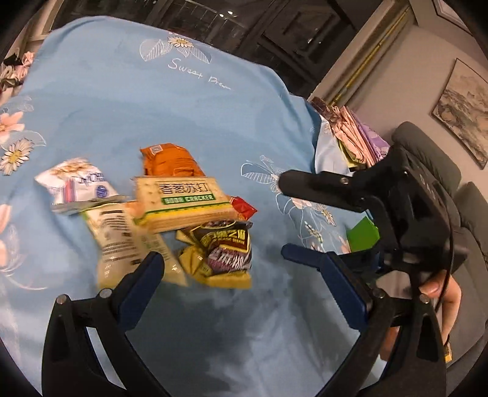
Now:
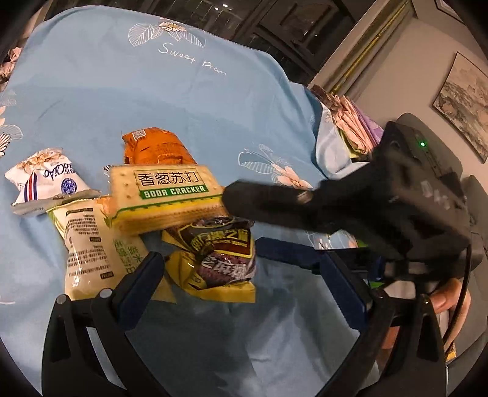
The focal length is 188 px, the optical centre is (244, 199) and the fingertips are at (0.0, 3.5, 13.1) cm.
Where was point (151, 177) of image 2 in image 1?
[170, 187]
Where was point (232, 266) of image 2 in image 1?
[232, 258]
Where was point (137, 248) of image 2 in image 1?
[159, 242]
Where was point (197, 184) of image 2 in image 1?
[206, 193]
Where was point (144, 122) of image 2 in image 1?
[157, 137]
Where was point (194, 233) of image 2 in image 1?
[203, 232]
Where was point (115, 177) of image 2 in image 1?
[140, 186]
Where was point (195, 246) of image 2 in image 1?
[203, 242]
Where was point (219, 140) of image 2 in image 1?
[224, 153]
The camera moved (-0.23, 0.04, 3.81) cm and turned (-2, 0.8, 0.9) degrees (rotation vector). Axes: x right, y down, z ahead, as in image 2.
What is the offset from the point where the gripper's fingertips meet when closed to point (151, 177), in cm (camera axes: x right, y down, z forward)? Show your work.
In image 1: (170, 187)
Lens distortion: too large to triangulate
Estimated depth ≈ 13.9 cm
Right of the camera ≈ -7.6 cm
Down from the camera ≈ -1.8 cm
Offset = (right, down, depth) - fingertips = (-7.6, -1.8, 13.9) - (0.0, 3.5, 13.1) = (-7.6, -5.3, 0.8) cm
Between the fingers? no
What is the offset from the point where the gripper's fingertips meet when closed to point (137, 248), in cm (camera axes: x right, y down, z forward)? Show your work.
In image 1: (159, 242)
Lens distortion: too large to triangulate
Estimated depth ≈ 11.1 cm
Right of the camera ≈ -7.4 cm
Down from the camera ≈ 3.3 cm
Offset = (right, down, depth) - fingertips = (-7.4, 3.3, 11.1) - (0.0, 3.5, 13.1) = (-7.4, -0.2, -2.0) cm
Between the fingers? no
